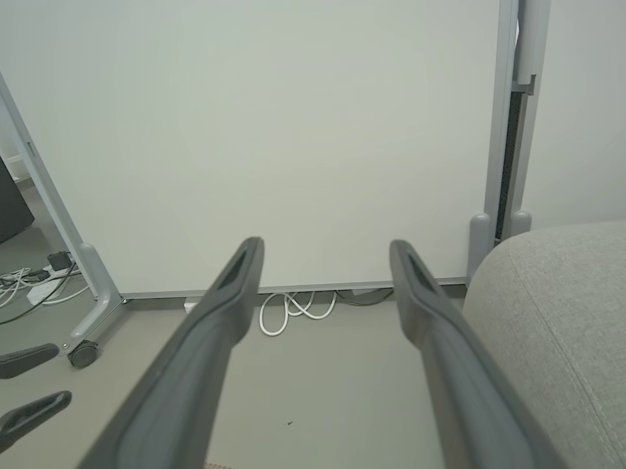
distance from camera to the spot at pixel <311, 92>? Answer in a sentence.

From the lens, the spot at pixel <311, 92> is about 59.1 centimeters away.

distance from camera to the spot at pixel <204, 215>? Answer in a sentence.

From the lens, the spot at pixel <204, 215> is about 75.7 centimeters away.

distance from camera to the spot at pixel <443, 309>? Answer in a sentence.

From the lens, the spot at pixel <443, 309> is about 7.5 centimeters away.

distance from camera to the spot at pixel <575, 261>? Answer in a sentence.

From the lens, the spot at pixel <575, 261> is about 31.2 centimeters away.

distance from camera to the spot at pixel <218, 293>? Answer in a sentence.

From the lens, the spot at pixel <218, 293> is about 8.7 centimeters away.

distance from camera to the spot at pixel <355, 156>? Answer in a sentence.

From the lens, the spot at pixel <355, 156> is about 63.7 centimeters away.

